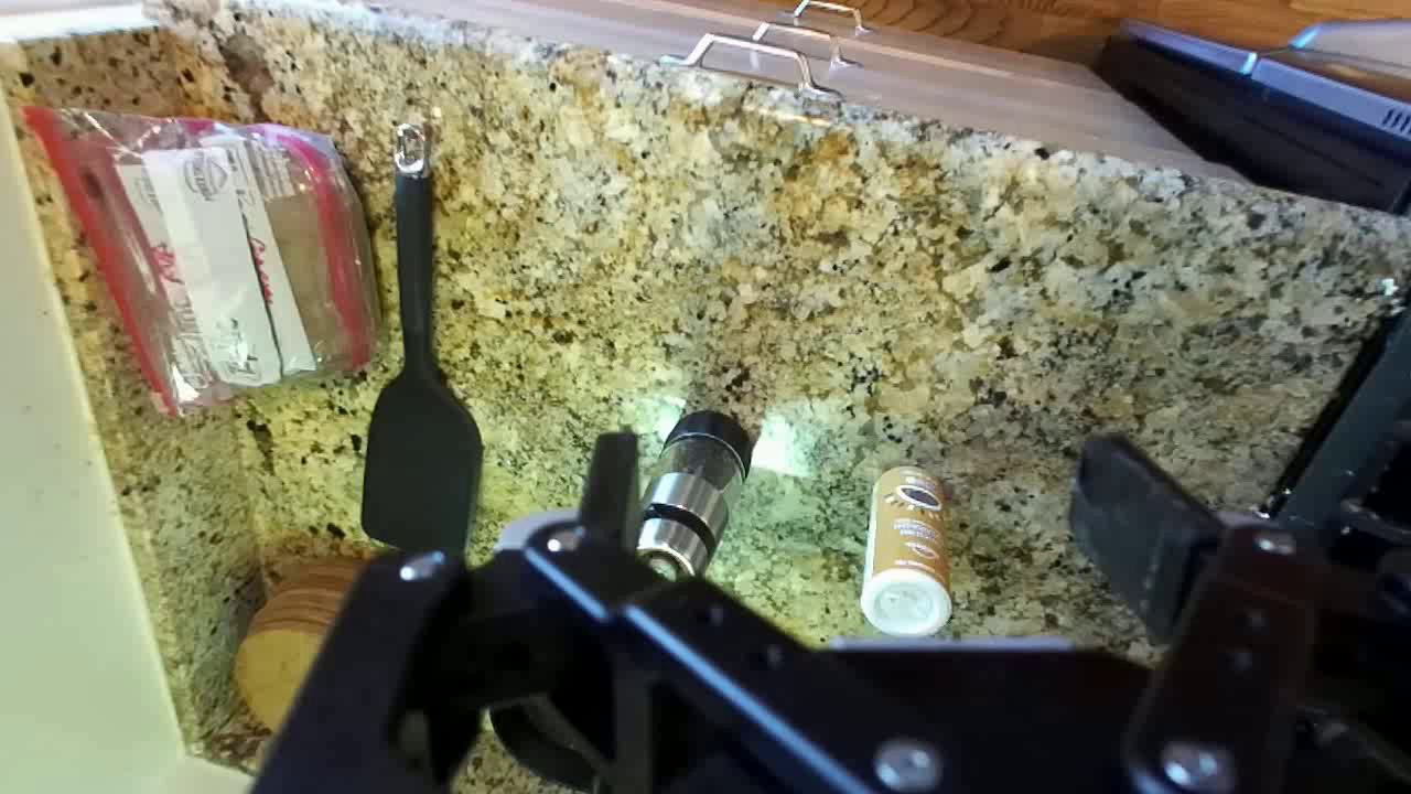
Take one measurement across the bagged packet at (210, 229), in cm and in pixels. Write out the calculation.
True span ≈ 15.7 cm
Edges: (104, 278), (342, 169)
Span in the image = √((342 − 104)² + (278 − 169)²) = 262 px
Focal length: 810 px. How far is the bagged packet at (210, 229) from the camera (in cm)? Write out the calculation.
Depth = focal length × true span ÷ span in the image = 810 × 15.7 ÷ 262 = 48.5 cm
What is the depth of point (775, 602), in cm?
63.3
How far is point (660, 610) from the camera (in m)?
0.093
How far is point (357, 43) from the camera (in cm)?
49.2
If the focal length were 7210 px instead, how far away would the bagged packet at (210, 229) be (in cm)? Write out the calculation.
Depth = focal length × true span ÷ span in the image = 7210 × 15.7 ÷ 262 = 432.0 cm
